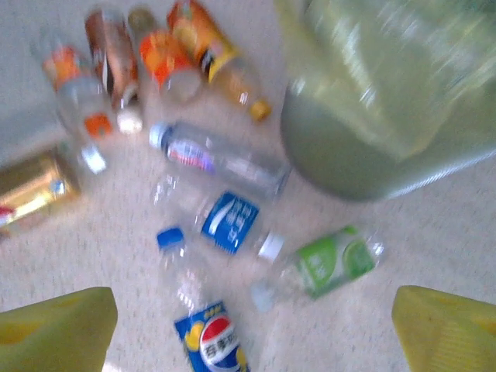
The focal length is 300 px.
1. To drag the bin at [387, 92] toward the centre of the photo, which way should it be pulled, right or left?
left
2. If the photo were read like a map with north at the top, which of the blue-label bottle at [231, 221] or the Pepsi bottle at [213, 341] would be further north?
the blue-label bottle
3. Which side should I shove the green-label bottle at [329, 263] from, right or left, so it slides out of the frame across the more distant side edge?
right
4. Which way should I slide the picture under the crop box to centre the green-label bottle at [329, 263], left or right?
left
